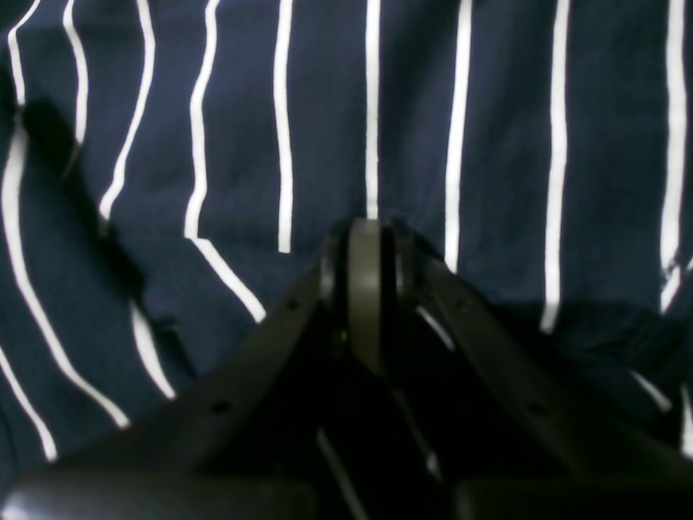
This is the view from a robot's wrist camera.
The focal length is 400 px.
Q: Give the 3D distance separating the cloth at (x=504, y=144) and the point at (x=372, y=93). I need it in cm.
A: 3.8 cm
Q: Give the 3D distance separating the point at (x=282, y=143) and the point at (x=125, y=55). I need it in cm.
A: 6.6 cm
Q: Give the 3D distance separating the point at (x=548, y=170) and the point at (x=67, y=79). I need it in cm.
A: 15.6 cm
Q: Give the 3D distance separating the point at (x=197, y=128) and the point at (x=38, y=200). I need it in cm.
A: 5.8 cm
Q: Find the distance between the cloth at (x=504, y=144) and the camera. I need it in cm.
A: 9.8 cm
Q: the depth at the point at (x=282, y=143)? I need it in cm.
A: 11.6 cm
